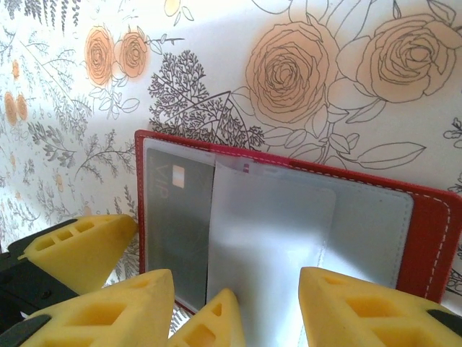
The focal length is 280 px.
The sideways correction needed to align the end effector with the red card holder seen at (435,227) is 6.2 centimetres right.
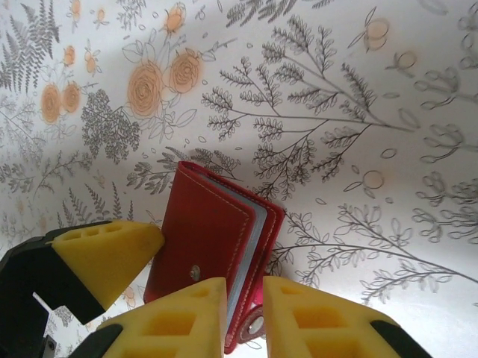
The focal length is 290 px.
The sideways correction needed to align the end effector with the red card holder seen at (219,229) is 1.2 centimetres left.
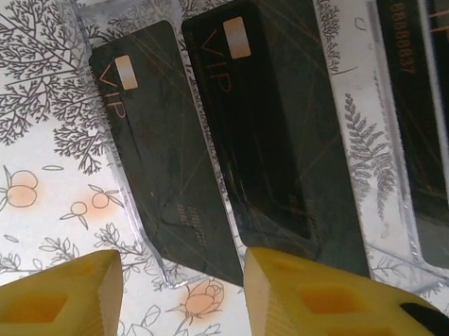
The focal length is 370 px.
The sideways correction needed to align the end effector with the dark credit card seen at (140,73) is 1.3 centimetres left.
